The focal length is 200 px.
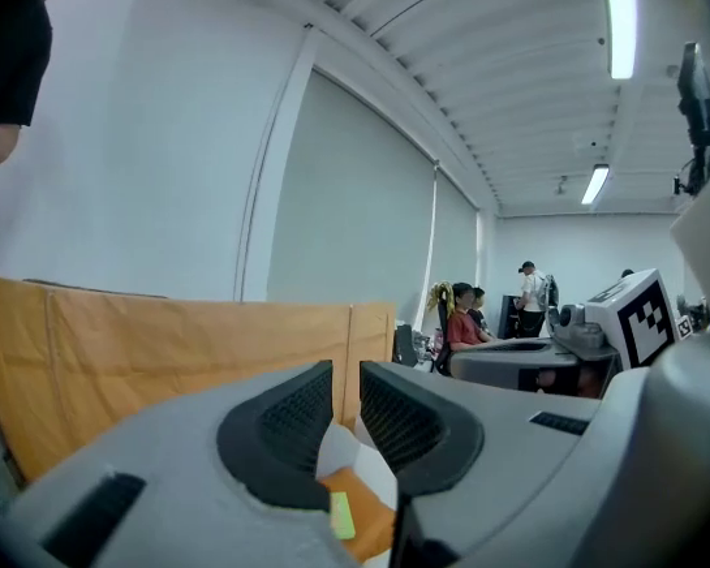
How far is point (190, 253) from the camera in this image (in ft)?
1.849

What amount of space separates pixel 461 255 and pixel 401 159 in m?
1.727

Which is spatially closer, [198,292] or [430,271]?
[198,292]

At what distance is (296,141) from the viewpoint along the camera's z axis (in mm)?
914

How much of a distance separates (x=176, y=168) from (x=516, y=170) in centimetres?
362.7

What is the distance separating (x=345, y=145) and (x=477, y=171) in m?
2.346

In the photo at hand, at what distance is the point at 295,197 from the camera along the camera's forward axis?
38.01 inches

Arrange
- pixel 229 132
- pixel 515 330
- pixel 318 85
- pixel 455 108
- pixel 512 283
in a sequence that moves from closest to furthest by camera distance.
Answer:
pixel 229 132 → pixel 318 85 → pixel 455 108 → pixel 515 330 → pixel 512 283

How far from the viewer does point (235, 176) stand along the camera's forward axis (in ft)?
2.052

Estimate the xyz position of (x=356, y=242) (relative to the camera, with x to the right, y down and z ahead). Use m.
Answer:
(0.010, -0.275, 1.295)

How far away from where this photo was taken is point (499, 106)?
118.9 centimetres

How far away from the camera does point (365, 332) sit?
1.090m

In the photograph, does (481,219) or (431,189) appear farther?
(481,219)

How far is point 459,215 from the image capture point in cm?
252.2

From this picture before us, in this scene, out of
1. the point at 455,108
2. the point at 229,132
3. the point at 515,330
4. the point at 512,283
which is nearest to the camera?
the point at 229,132

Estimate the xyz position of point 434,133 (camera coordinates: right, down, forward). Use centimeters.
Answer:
(83.3, -151.9, 160.8)

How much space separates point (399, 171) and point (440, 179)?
2.967 feet

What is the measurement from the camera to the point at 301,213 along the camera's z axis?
1005 mm

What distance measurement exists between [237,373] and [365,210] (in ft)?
3.954

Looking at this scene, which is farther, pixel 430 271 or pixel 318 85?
pixel 430 271

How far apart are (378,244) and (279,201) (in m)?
0.786

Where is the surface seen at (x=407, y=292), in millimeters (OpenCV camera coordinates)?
(473, 80, 1767)

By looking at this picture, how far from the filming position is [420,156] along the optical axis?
1.773 m
